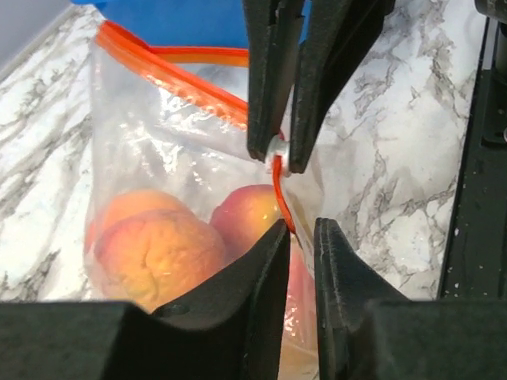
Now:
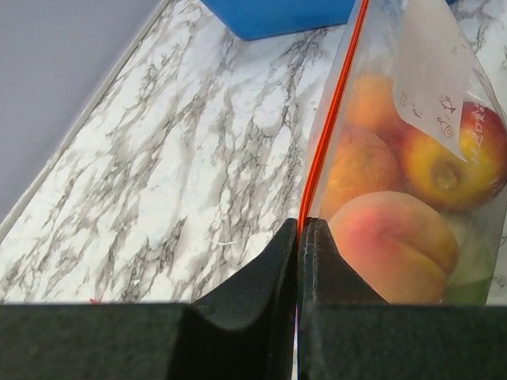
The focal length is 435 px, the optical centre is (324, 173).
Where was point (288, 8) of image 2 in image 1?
[198, 32]
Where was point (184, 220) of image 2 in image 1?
[56, 253]
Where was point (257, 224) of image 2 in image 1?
hidden
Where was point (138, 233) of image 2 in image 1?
out of view
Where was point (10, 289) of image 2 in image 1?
out of view
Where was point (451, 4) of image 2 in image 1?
hidden
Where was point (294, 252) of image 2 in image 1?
on the gripper
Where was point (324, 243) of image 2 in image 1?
on the gripper
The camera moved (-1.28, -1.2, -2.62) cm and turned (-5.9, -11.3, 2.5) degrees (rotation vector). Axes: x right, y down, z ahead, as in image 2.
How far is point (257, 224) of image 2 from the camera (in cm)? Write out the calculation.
Same point in image 1: hidden, so can't triangulate
Depth by eye ≈ 47.4 cm
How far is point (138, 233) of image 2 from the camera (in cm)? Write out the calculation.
Same point in image 1: out of view, so can't triangulate
Depth by eye ≈ 53.9 cm
